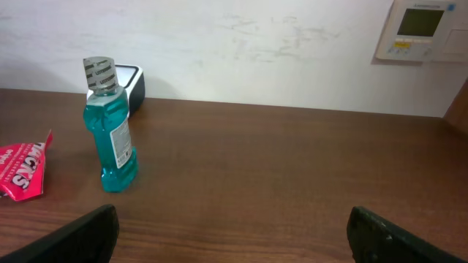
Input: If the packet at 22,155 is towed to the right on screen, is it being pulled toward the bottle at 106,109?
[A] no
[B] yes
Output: B
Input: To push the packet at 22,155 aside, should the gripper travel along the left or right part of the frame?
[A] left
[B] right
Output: A
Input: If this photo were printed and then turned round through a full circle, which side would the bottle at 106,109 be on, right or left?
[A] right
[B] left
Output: B
